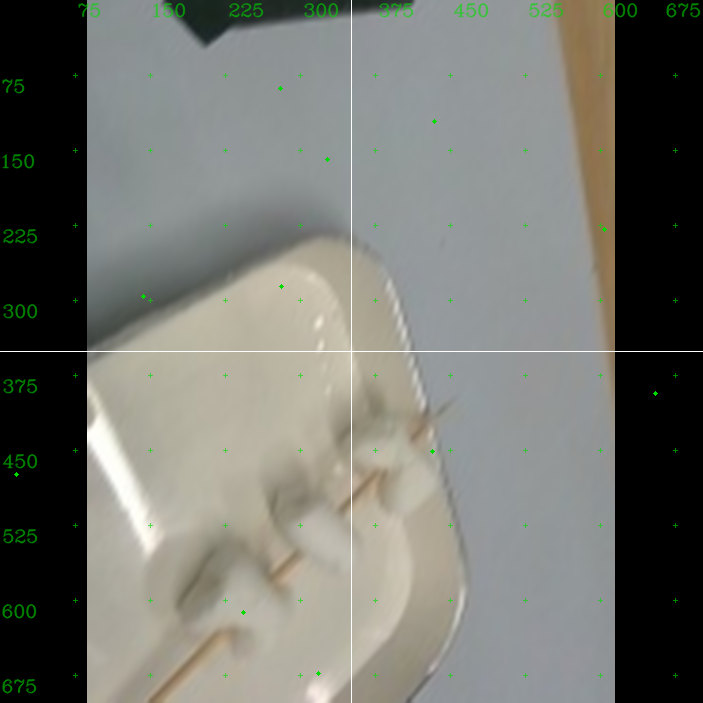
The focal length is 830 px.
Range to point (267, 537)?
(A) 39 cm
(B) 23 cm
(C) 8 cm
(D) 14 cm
(B)
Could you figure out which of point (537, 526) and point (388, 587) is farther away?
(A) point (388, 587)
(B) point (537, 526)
(B)
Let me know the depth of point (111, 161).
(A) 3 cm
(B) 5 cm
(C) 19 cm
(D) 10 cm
(C)
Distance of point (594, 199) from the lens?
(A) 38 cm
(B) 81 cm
(A)
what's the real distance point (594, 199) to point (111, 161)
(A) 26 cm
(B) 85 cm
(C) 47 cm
(A)
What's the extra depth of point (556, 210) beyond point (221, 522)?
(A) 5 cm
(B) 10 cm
(B)
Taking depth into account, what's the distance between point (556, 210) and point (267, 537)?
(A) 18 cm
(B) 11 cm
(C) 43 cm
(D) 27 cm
(A)
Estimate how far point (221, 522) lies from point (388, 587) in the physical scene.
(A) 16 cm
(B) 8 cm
(B)
